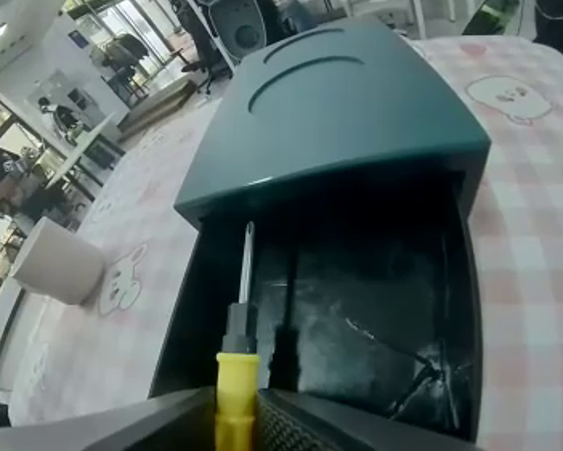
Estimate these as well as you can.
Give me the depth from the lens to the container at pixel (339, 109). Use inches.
4.9 in.
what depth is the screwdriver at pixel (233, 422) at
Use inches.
3.1 in.
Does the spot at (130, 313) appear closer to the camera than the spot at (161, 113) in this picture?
Yep.
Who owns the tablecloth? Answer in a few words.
Can't tell from the photo.
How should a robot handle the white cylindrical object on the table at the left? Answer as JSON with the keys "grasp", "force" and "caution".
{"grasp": "close the jaws around its sides", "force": "gentle", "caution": "keep it steady so it does not roll or tip off the table"}
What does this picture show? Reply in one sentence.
A gripper holds a yellow-and-black screwdriver over the open drawer of a dark green box, on a table with a pink-and-white checked cloth in a cluttered room.
